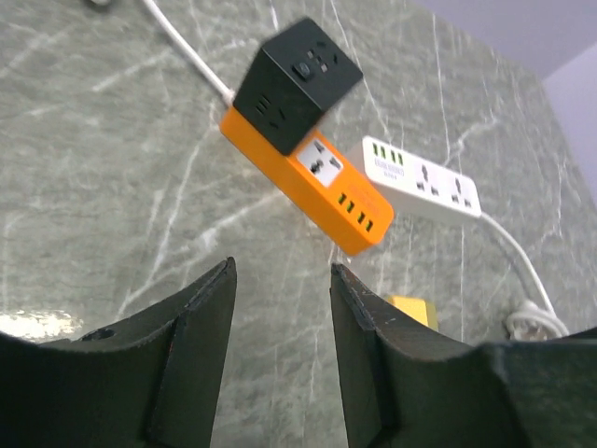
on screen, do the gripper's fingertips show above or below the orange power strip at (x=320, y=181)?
below
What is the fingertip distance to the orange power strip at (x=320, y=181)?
around 14.8 cm
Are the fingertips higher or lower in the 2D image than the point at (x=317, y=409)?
higher
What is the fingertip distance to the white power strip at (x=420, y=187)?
around 24.1 cm
